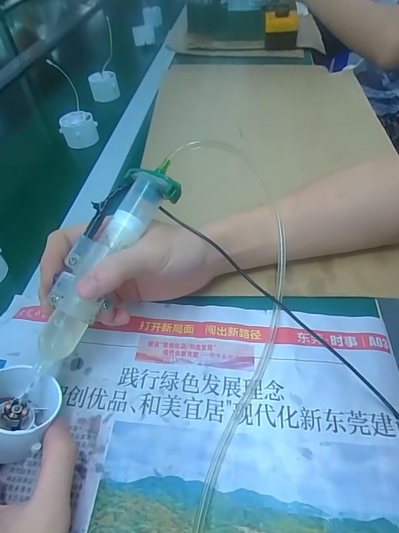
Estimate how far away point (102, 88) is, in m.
0.630
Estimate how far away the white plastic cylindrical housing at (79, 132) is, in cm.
54.3
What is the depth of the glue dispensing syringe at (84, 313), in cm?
25.1
